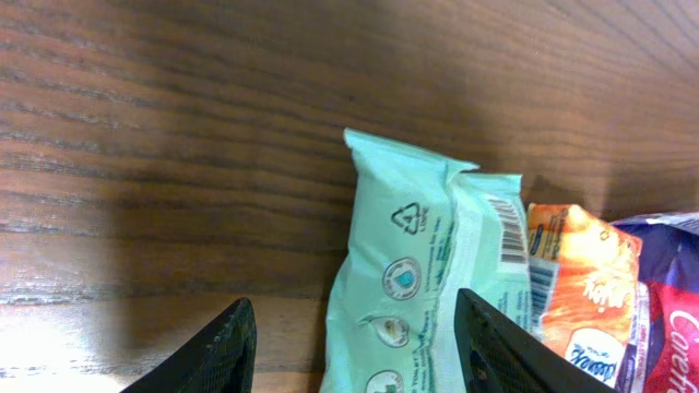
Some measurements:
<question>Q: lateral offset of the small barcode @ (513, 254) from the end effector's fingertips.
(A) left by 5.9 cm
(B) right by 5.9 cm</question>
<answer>(B) right by 5.9 cm</answer>
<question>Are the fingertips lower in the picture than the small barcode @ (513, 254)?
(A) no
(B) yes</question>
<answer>(B) yes</answer>
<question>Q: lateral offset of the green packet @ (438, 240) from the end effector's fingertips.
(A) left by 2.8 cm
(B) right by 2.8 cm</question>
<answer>(B) right by 2.8 cm</answer>
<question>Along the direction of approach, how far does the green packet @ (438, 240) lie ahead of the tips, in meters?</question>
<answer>0.021 m.</answer>
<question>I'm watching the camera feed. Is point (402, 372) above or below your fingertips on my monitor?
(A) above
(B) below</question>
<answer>(B) below</answer>
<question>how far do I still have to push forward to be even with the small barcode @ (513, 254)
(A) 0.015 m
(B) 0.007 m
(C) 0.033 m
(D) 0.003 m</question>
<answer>(C) 0.033 m</answer>
